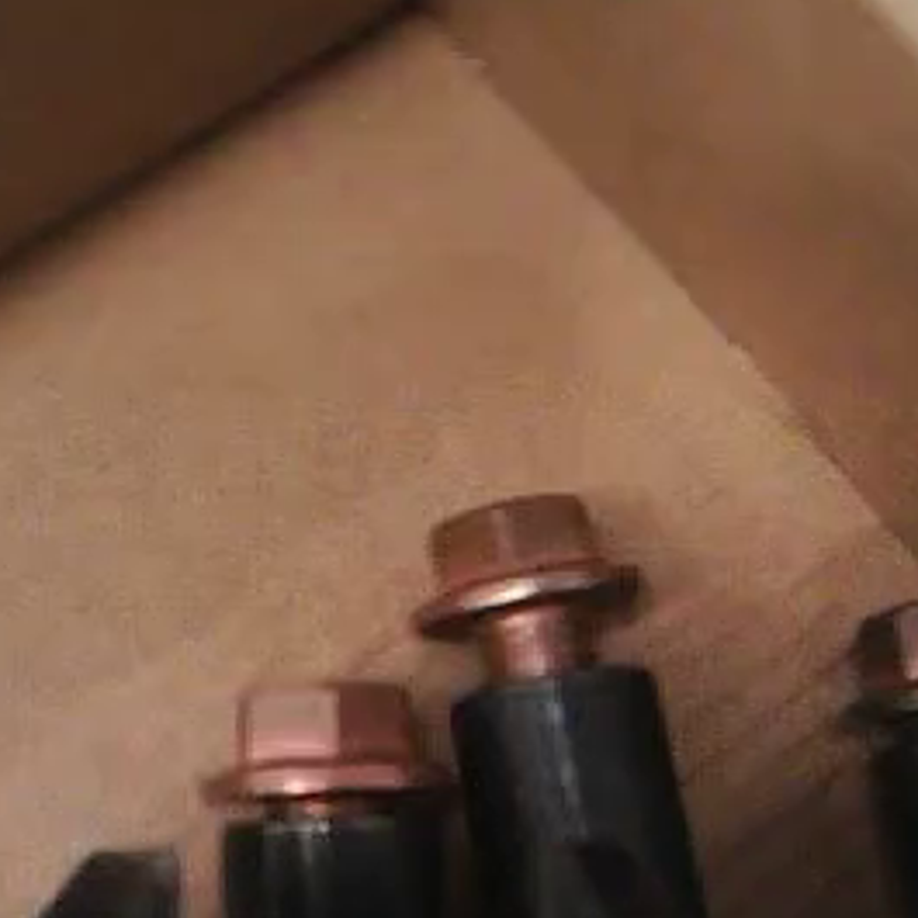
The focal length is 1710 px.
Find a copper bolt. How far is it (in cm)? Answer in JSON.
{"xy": [528, 580], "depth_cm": 14.4}
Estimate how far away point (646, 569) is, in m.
0.164
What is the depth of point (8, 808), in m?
0.153
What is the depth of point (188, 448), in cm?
16.5
